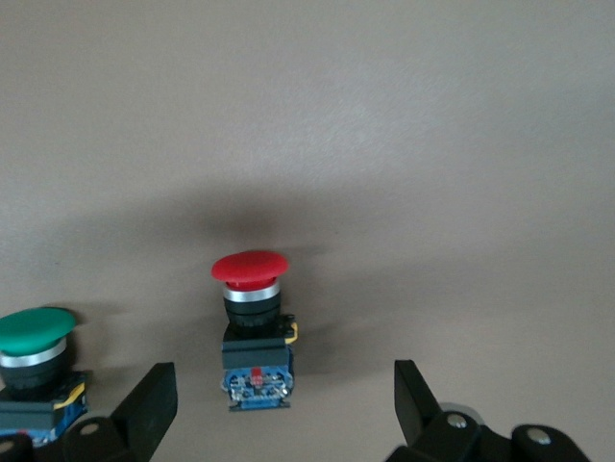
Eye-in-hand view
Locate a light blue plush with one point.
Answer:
Not in frame
